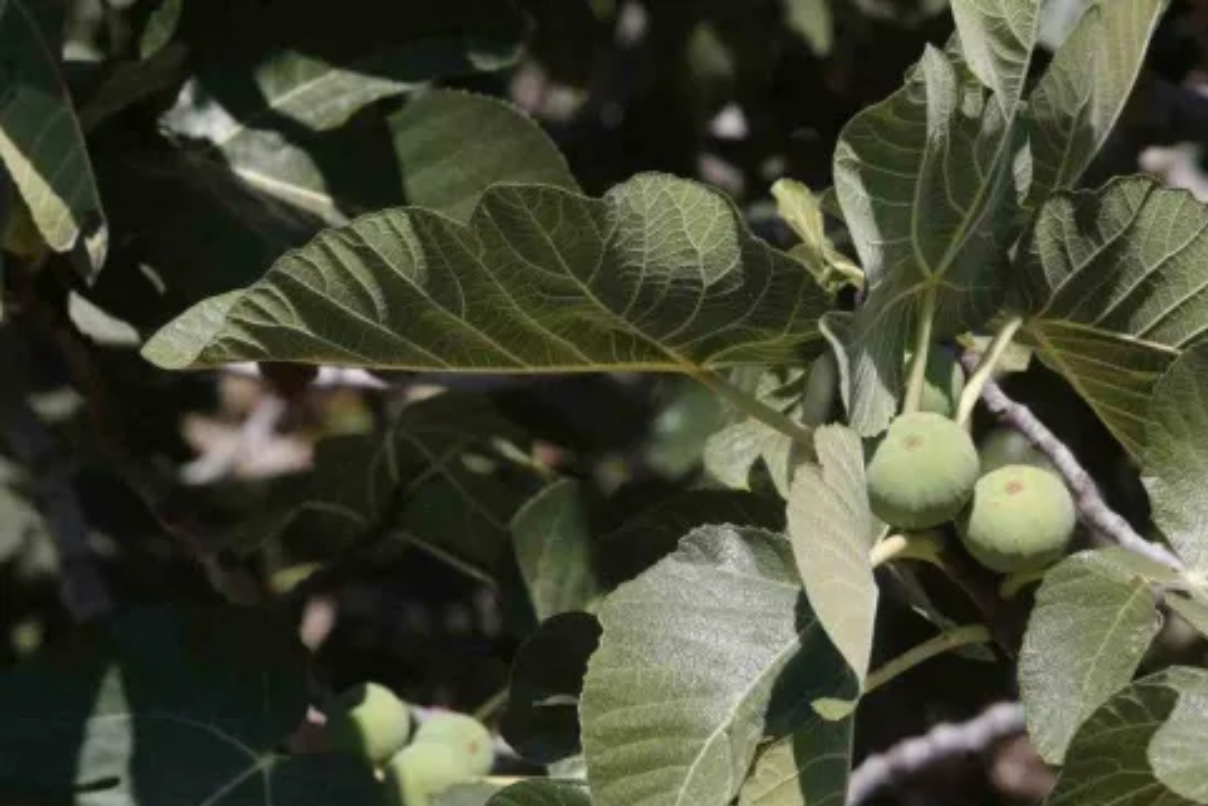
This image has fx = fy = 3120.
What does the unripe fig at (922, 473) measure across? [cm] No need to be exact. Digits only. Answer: 3
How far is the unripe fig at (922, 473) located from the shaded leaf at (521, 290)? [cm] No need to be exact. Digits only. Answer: 12
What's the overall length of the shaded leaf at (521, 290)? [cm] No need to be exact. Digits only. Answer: 17
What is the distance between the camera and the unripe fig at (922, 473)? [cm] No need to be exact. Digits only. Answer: 79
